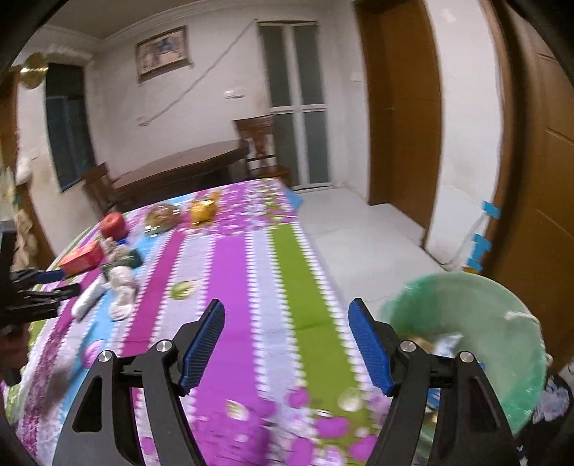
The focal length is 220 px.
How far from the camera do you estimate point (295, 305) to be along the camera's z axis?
0.214 meters

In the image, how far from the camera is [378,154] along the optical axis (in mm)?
1803

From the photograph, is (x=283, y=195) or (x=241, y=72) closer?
(x=283, y=195)

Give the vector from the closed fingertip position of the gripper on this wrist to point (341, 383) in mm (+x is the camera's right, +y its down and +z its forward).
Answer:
(40, 67, 9)

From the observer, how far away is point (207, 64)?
61.45 inches

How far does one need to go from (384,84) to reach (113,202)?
2786 millimetres

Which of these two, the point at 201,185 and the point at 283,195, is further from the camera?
the point at 201,185

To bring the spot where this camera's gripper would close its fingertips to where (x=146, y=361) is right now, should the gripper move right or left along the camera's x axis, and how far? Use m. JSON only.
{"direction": "left", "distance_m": 0.052}

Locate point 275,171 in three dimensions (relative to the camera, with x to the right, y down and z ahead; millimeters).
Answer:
(-109, -703, 2037)

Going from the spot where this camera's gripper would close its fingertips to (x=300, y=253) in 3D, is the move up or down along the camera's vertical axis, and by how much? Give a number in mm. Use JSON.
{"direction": "up", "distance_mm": 25}

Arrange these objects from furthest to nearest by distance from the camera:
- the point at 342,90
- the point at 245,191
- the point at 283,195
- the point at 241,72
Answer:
the point at 342,90, the point at 241,72, the point at 245,191, the point at 283,195

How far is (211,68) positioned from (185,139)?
81.8 centimetres

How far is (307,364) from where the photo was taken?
0.157 m

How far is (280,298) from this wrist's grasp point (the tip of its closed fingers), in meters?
0.097

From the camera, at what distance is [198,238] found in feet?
1.170

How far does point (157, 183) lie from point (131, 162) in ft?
4.436

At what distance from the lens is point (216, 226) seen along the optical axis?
1.285 feet

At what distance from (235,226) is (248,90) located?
6.991 feet

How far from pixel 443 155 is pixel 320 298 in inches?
52.31

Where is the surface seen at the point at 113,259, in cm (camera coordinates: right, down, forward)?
(-30.0, 2.5, 29.5)

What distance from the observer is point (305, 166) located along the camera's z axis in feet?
8.064

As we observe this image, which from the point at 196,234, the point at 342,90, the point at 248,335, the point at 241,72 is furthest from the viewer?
the point at 342,90

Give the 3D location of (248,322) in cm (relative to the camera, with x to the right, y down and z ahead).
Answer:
(-3.7, 7.4, 20.0)

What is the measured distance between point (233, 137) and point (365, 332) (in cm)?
234.8

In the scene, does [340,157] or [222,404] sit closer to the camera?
[222,404]

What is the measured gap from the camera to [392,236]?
1.590m

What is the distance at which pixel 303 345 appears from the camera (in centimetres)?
17.3
